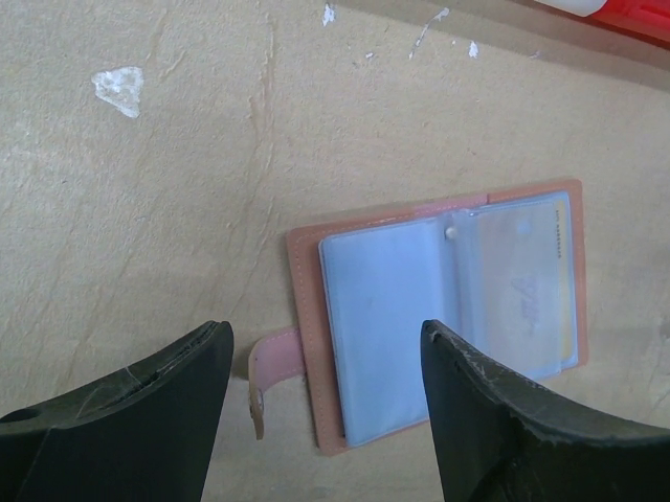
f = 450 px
depth of the spot at (161, 417)
Give it in centimetres. Round it. Use a full sentence. -> The estimated depth of the spot at (161, 417) from the camera is 9 cm.
depth of the spot at (550, 361)
Give it in centimetres. Round it. Use a full sentence. -> Along the camera's viewing axis, the spot at (550, 361) is 23 cm out.
what is distance of the spot at (507, 77) to the camera
Give it in centimetres. Round it. Use a full sentence. -> The camera sees the spot at (507, 77) at a depth of 21 cm.
What is the true 3D distance from the spot at (182, 113) to the spot at (509, 238) (centimetres)? Round it. Use a full sentence. -> A straight line from the spot at (182, 113) to the spot at (509, 238) would be 15 cm long.
I'd like the distance from the camera to the spot at (8, 387). Give it in centimetres. Round it. Tell me briefly. -> The depth at the spot at (8, 387) is 16 cm.
Along the viewing direction, how far away is the spot at (182, 113) (centimetres)? Round it. Tell me briefly. -> The spot at (182, 113) is at a depth of 17 cm.
From the viewpoint of this shot, is the spot at (509, 238) under 10 cm away? True or false? -> false
